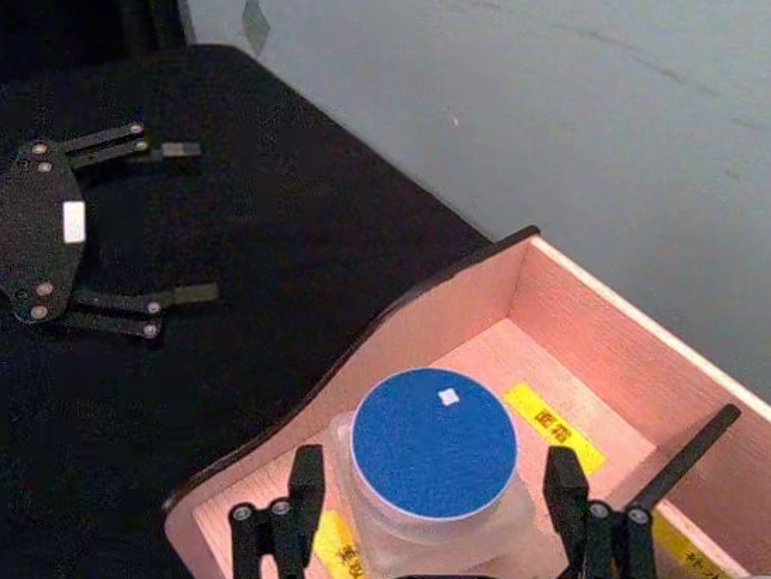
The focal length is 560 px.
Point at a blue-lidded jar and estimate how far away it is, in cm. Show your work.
Position in the image: (434, 441)
Endpoints: (361, 403), (505, 483)
Size in pixels = sqrt((505 - 361)**2 + (483 - 403)**2) = 165 px
Physical size ~ 4.9 cm
Distance = focal length * physical size / size in pixels = 560 * 4.9 / 165 = 16.6 cm
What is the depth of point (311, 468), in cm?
16.7
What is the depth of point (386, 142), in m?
0.534
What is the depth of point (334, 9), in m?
0.507
